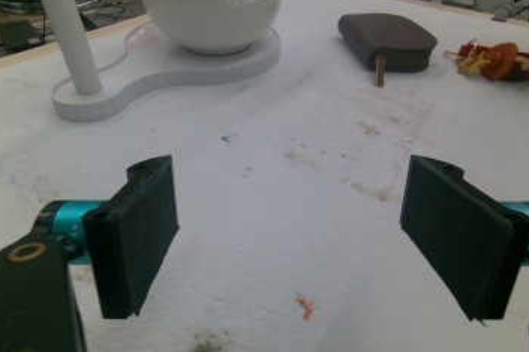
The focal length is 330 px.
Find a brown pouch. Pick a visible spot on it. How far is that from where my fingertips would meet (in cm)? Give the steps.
Where the fingertips would meet: pixel (288, 193), depth ≈ 11.4 cm
Brown pouch: pixel (378, 33), depth ≈ 35.5 cm
Forward = object depth - fingertip depth = 35.5 - 11.4 = 24.1 cm
Right of the fingertips ≈ 11.9 cm
Down from the fingertips ≈ -16.0 cm
Straight-line distance = sqrt(forward^2 + right^2 + down^2) = sqrt(24.1^2 + 11.9^2 + (-16.0)^2) = 31.3 cm
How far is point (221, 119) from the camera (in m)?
0.268
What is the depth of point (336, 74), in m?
0.342
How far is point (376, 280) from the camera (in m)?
0.166
